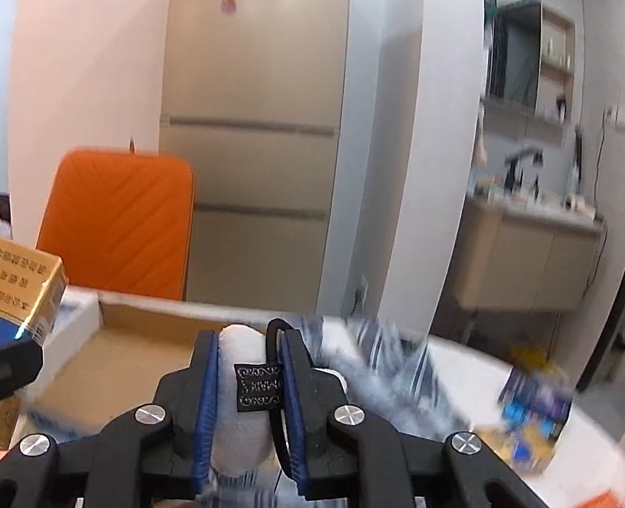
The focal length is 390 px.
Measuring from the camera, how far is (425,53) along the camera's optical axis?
1067 mm

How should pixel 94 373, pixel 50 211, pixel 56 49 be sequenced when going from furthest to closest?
pixel 56 49, pixel 50 211, pixel 94 373

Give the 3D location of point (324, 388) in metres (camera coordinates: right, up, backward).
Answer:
(0.004, -0.033, -0.092)

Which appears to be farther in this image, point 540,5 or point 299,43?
point 540,5

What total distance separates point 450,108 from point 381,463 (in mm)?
1264

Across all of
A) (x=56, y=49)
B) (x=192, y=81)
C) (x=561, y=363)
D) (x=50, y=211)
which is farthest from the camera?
(x=561, y=363)

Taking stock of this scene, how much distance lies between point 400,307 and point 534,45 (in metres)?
1.396

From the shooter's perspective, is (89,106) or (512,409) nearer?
(512,409)

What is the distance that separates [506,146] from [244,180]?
130.2 centimetres

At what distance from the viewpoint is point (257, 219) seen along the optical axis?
110.6 centimetres

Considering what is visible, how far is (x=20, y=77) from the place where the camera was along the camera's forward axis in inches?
48.42

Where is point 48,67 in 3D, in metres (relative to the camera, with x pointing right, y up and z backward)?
(-1.125, 0.824, -1.245)

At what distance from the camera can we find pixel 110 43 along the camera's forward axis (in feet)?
4.157

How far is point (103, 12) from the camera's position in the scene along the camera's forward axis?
121.1 centimetres

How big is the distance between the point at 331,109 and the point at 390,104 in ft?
1.402

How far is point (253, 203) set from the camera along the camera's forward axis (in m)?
1.089

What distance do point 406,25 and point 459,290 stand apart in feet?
3.261

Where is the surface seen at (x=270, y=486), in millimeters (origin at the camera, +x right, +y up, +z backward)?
(-25, -171, -246)

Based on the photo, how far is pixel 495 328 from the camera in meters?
1.970

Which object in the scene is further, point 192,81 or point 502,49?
point 502,49

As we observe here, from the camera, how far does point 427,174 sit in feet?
3.940

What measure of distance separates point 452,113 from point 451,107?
0.023 m

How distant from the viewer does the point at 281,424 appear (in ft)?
0.339
